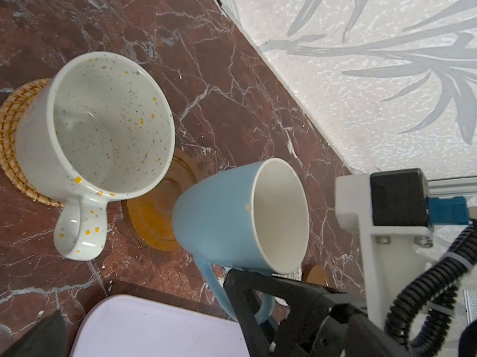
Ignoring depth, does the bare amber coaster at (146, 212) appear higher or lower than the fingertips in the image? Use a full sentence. The bare amber coaster at (146, 212) is higher in the image.
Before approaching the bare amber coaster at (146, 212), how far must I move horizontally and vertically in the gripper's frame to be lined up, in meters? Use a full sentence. The sideways and vertical offset from the gripper's axis to the bare amber coaster at (146, 212) is 0.057 meters left and 0.088 meters down.
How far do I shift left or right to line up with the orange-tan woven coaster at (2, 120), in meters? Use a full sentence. Measured sideways from the fingers, the position of the orange-tan woven coaster at (2, 120) is 0.155 meters left.
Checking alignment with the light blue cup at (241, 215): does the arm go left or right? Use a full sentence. To center on the light blue cup at (241, 215), the arm must translate right.
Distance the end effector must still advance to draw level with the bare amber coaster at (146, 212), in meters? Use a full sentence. The axial distance from the jaws to the bare amber coaster at (146, 212) is 0.191 meters.
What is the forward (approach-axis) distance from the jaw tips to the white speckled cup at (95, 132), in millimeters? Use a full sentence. Counting only the direction the gripper points, the white speckled cup at (95, 132) is ahead of the jaw tips by 191 millimeters.
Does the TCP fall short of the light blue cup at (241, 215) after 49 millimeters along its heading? yes
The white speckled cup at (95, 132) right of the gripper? no
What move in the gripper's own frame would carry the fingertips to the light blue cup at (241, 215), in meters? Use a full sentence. In the end effector's own frame, reaching the light blue cup at (241, 215) takes a move of 0.028 meters right, 0.032 meters down and 0.106 meters forward.
